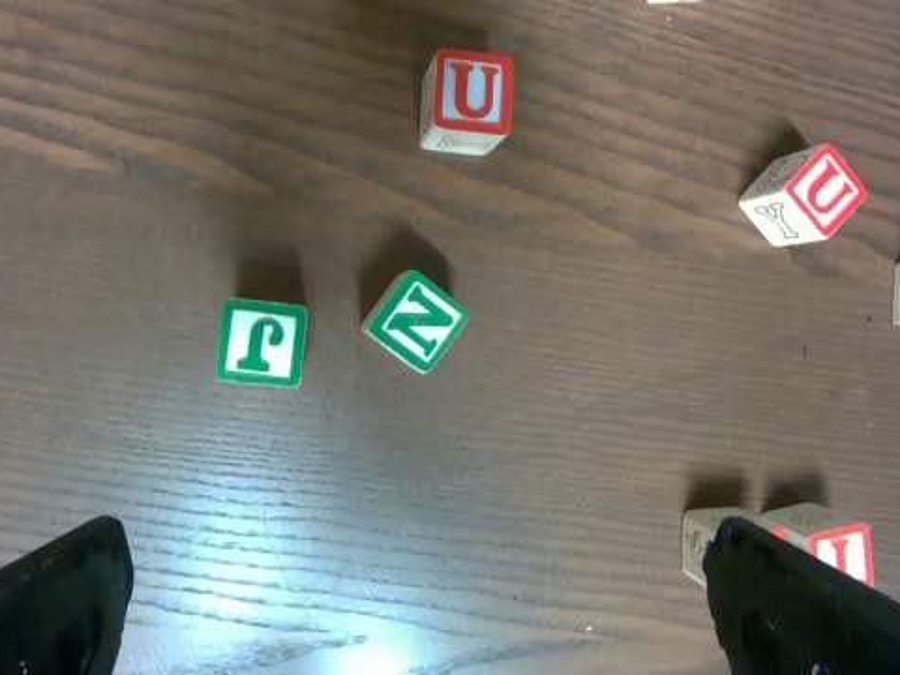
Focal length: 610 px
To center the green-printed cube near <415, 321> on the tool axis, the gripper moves 0.1 centimetres to the right and 2.3 centimetres down.
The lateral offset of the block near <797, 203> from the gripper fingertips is 16.2 centimetres to the right.
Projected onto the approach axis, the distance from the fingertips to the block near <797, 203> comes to 18.3 centimetres.
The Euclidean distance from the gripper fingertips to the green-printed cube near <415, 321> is 14.0 centimetres.
